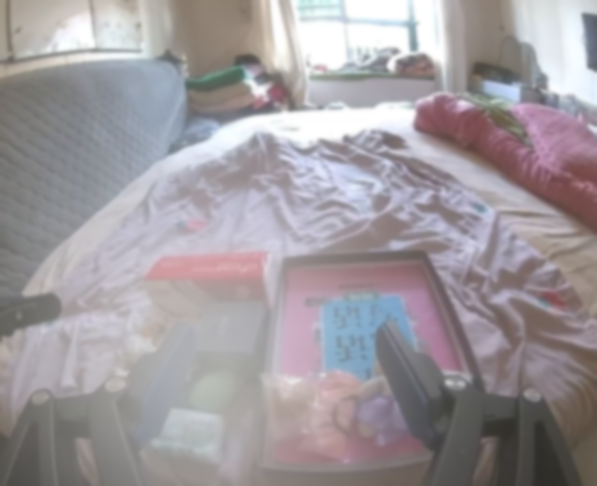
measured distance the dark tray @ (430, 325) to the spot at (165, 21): 2.726 metres
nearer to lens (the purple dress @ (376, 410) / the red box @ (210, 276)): the purple dress
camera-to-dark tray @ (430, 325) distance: 0.332 metres
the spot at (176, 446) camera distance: 0.210 metres
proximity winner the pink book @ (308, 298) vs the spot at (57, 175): the pink book @ (308, 298)
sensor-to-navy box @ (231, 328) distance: 0.301 metres
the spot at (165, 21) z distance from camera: 1.709 metres
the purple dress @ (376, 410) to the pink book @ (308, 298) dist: 0.195 metres
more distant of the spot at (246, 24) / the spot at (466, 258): the spot at (246, 24)
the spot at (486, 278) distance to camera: 0.363 metres
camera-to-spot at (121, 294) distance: 0.434 metres
